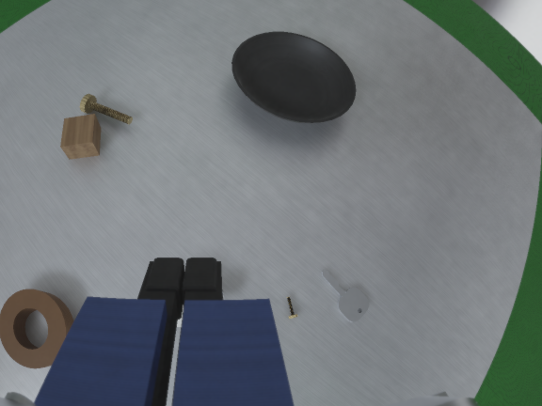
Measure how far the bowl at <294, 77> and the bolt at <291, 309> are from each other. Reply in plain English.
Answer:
I'd say 235 millimeters.
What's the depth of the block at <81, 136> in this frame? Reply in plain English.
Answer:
The depth is 232 millimeters.
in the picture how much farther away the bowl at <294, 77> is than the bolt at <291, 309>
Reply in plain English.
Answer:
Looks like 90 millimeters.
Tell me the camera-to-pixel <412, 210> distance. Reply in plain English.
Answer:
The camera is 300 millimeters from pixel <412, 210>.
